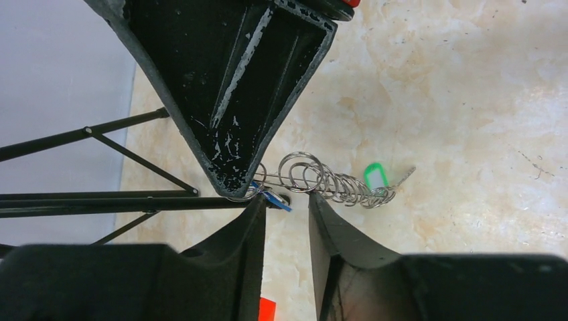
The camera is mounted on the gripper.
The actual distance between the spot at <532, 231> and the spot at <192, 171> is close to 424 mm.
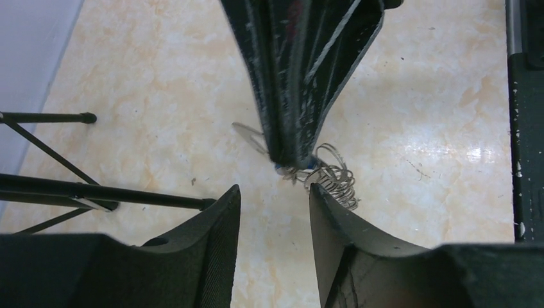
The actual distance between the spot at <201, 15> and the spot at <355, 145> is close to 338 mm.
